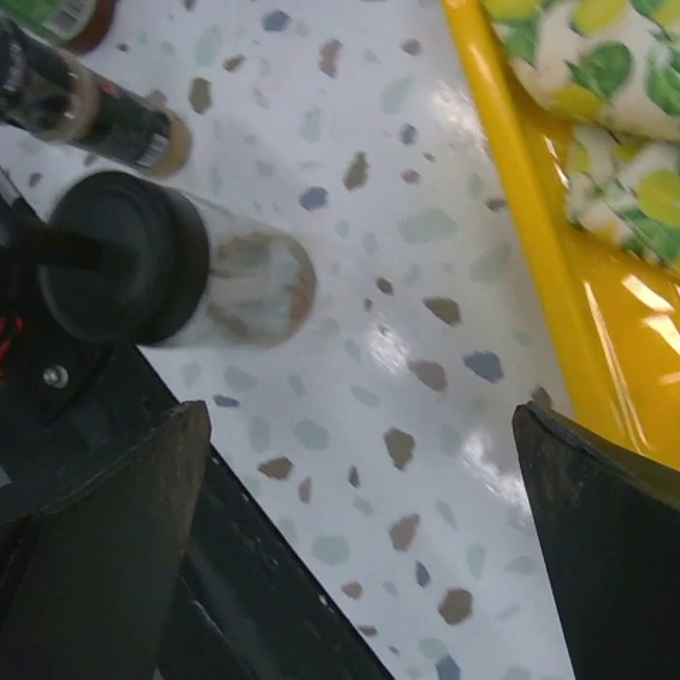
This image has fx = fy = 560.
the black-lidded jar at (17, 81) left-right offset from the fingertips: Left: 5.3 inches.
remaining TCP advance to the black-lidded jar at (17, 81): 5.4 inches.
lateral move to align with the black lid at (140, 296): Left: 2.9 inches.
remaining stroke from the jaw tips to the black lid at (140, 296): 1.9 inches.
